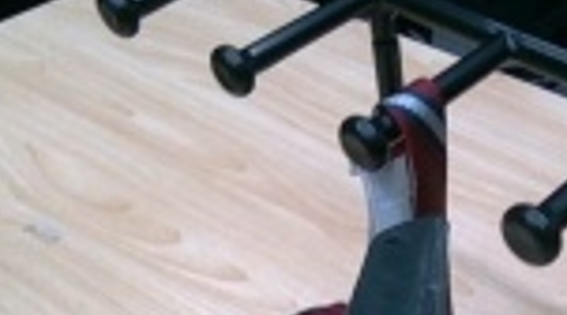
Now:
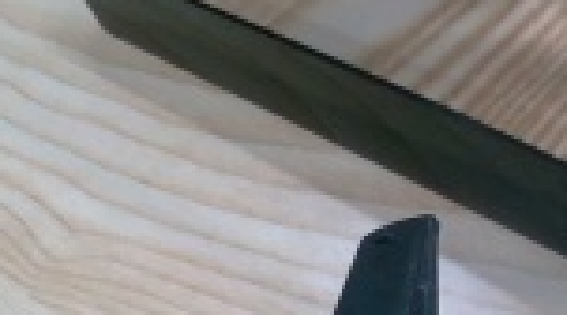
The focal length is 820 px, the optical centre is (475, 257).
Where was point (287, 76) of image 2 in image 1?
out of view
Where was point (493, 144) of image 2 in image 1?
out of view
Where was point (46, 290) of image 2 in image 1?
out of view
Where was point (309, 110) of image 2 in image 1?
out of view
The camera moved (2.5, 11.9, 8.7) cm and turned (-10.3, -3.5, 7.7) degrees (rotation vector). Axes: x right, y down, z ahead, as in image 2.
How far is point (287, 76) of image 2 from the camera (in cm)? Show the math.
In image 1: out of view, so can't triangulate
Depth by eye: about 19.2 cm
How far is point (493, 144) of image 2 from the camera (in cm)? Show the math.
In image 1: out of view, so can't triangulate
Depth by eye: about 15.8 cm
